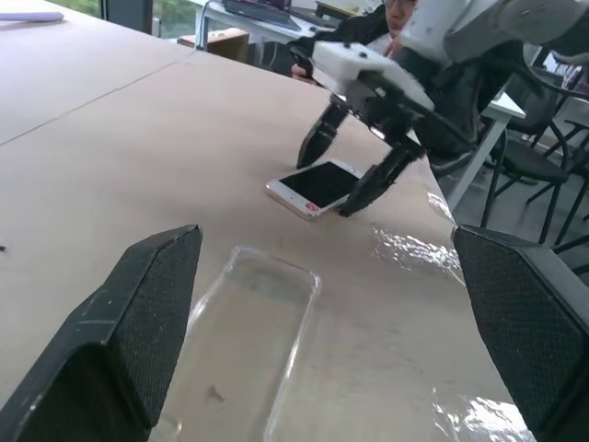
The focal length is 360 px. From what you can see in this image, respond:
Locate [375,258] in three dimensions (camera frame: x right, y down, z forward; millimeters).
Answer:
(62, 28, 279)

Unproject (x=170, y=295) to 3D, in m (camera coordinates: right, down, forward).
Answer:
(-0.027, 0.016, 0.078)

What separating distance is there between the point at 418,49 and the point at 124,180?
23.8 cm

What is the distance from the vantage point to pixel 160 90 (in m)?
0.41

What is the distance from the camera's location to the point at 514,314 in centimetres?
7.3

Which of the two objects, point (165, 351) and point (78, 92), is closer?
point (165, 351)

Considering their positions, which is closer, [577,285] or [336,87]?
[577,285]

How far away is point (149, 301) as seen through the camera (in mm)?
67

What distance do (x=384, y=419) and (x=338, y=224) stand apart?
0.526 ft

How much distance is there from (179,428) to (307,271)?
124mm

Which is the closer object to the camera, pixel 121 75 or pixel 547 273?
pixel 547 273

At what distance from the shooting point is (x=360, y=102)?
0.25m

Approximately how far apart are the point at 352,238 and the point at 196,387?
0.554 feet

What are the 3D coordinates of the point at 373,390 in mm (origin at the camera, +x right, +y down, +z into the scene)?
(40, 87, 185)

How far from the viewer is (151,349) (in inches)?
2.65

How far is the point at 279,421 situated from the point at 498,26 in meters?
0.28

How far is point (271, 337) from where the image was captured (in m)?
0.20

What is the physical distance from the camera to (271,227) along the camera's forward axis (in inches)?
10.78

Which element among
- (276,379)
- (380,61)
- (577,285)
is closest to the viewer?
(577,285)

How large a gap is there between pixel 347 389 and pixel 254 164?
0.721ft

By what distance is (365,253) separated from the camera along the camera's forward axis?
280 millimetres

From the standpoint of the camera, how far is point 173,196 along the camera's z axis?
269mm

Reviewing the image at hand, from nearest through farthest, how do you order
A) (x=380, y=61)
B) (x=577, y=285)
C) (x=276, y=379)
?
(x=577, y=285) < (x=276, y=379) < (x=380, y=61)
